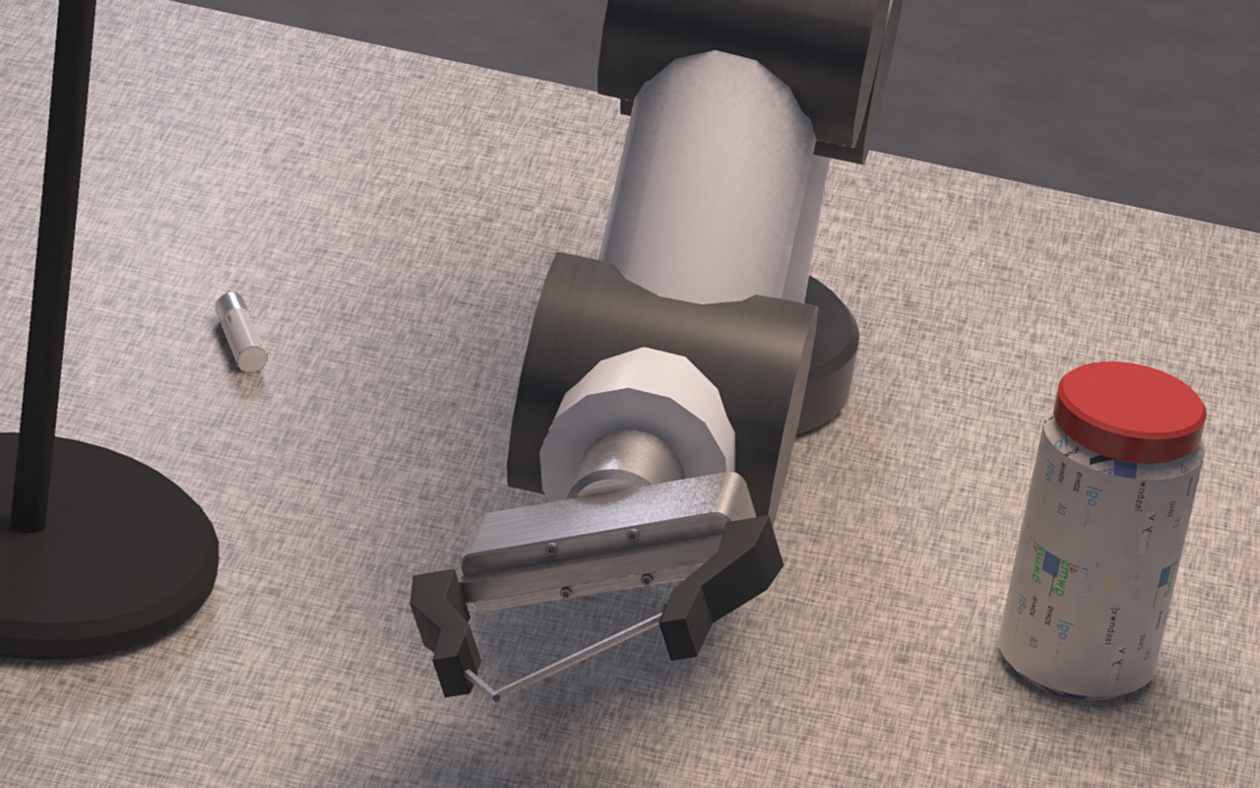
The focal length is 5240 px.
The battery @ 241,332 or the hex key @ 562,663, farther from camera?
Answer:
The battery.
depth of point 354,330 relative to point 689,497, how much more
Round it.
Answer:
Around 1 foot.
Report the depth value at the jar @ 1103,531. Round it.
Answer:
Around 7 feet.
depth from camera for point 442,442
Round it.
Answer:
Around 8 feet.
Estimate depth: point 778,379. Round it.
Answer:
Around 7 feet.
